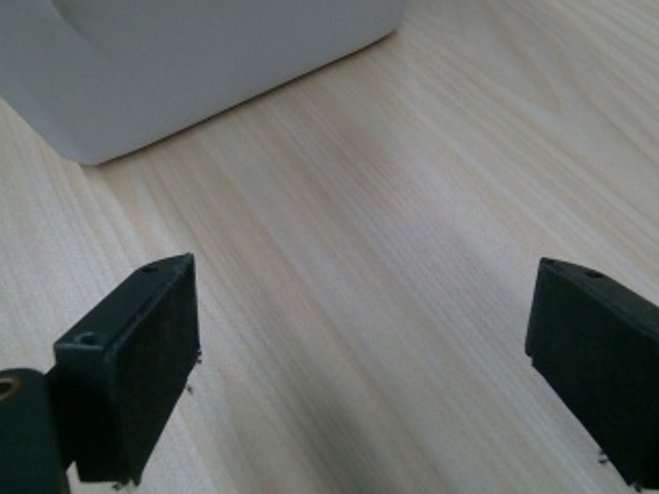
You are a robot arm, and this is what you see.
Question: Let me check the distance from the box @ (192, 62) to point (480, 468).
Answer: It comes to 6.3 inches.

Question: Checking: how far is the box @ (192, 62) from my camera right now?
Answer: I'd estimate 6.0 inches.

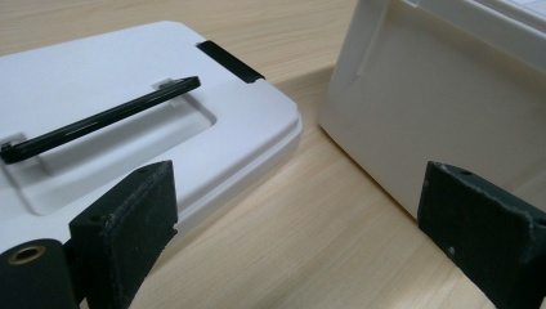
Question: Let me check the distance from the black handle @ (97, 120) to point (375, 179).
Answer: It comes to 7.3 inches.

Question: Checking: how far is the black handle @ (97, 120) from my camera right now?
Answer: I'd estimate 5.7 inches.

